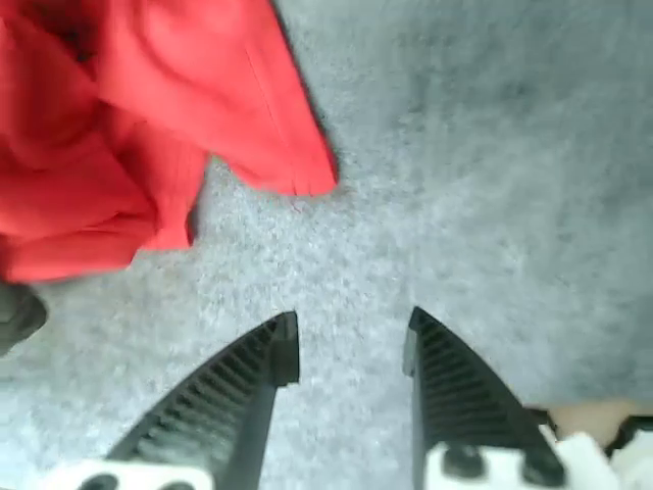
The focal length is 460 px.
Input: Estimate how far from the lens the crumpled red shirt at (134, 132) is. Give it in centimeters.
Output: 20.5
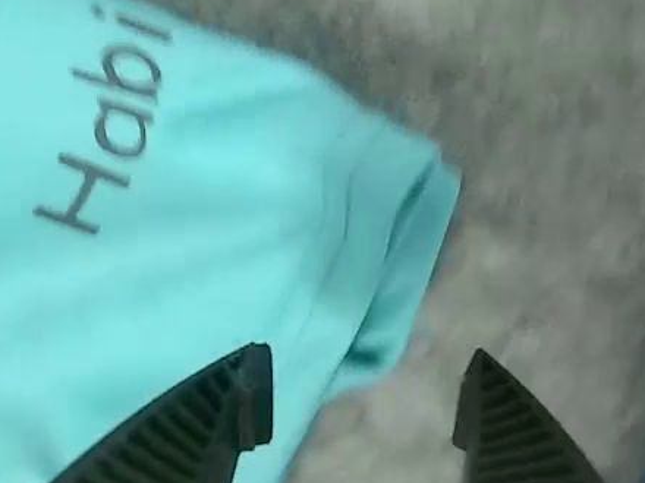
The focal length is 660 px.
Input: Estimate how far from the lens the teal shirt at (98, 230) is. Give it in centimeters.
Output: 17.1
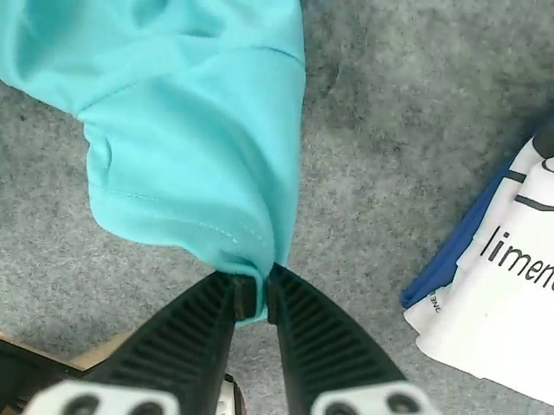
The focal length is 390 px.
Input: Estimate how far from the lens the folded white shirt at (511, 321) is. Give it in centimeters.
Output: 22.7
